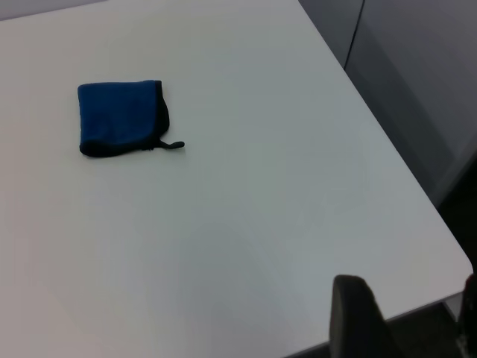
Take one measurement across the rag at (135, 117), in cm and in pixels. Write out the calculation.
Physical size ≈ 11.1 cm
Opposite edges: (80, 121), (168, 116)
Apparent size = √((168 − 80)² + (121 − 116)²) = 88 px
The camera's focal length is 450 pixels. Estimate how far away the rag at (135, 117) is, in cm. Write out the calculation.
Depth = focal length × physical size ÷ apparent size = 450 × 11.1 ÷ 88 = 56.8 cm
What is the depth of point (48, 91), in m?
0.627
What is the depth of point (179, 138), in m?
0.590
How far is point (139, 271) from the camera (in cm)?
48.8
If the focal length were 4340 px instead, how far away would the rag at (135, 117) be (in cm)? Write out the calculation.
Depth = focal length × physical size ÷ apparent size = 4340 × 11.1 ÷ 88 = 547.4 cm
